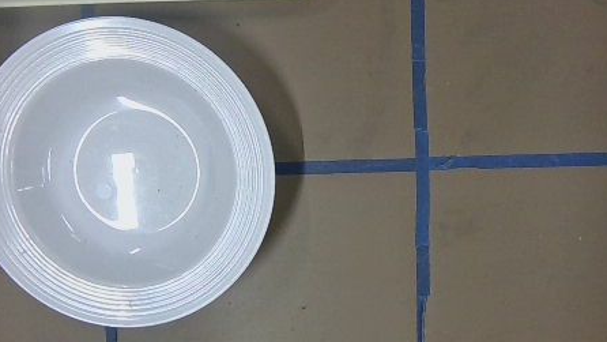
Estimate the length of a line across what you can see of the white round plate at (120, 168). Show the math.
Physical size ≈ 22.1 cm
Opposite edges: (119, 18), (119, 326)
Apparent size = 326 - 18 = 308 px
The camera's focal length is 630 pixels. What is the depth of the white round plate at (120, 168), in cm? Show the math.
Distance from the camera = focal length · physical size / apparent size = 630 · 22.1 / 308 = 45.2 cm
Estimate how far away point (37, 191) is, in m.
0.464
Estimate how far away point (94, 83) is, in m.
0.451
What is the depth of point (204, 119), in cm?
45.7
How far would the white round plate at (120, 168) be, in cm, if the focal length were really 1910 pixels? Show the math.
Distance from the camera = focal length · physical size / apparent size = 1910 · 22.1 / 308 = 137.0 cm
